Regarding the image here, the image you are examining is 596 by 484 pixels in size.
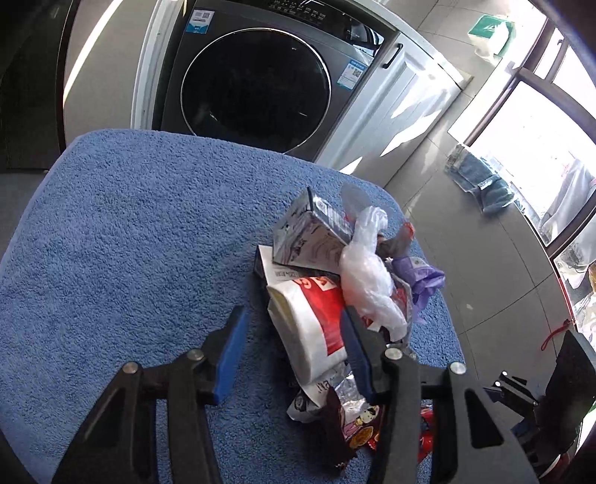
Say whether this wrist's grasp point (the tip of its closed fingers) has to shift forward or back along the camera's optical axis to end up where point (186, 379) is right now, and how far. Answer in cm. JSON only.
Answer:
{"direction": "back", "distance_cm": 7.0}

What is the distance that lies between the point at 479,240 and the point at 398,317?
72.8 cm

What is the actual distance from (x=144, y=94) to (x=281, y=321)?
811 millimetres

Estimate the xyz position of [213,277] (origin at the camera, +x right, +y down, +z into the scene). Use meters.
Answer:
(-0.068, 0.023, 0.181)

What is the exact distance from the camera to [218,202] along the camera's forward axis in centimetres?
23.0

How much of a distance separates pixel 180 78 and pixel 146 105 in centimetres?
17.1

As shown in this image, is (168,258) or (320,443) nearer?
(320,443)

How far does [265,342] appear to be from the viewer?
0.552 feet

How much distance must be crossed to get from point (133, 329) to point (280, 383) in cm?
11.7

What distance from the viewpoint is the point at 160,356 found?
0.126 metres

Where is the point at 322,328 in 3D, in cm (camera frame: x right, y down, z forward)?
(1.6, 4.5, 12.6)

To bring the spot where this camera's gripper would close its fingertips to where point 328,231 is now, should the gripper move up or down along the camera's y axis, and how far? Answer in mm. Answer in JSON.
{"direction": "up", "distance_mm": 49}

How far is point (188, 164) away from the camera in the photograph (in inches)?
9.61

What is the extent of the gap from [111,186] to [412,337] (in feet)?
1.264

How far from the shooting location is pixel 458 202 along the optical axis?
0.683 m

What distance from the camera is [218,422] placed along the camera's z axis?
11.7cm

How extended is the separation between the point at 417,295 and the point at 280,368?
0.425 ft

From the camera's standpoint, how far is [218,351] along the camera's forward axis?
3.05 inches

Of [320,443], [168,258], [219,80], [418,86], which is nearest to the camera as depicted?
[320,443]

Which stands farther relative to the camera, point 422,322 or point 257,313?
point 422,322

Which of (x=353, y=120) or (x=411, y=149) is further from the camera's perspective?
(x=411, y=149)

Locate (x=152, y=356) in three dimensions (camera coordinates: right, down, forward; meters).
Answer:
(-0.099, 0.073, 0.124)

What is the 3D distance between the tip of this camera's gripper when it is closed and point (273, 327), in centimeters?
5.8

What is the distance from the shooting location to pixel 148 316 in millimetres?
138

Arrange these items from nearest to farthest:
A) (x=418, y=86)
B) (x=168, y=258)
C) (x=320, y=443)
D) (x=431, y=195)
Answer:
(x=320, y=443) < (x=168, y=258) < (x=418, y=86) < (x=431, y=195)

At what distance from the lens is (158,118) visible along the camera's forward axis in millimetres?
597

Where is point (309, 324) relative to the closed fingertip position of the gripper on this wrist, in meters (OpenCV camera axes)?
(0.008, 0.006, -0.009)
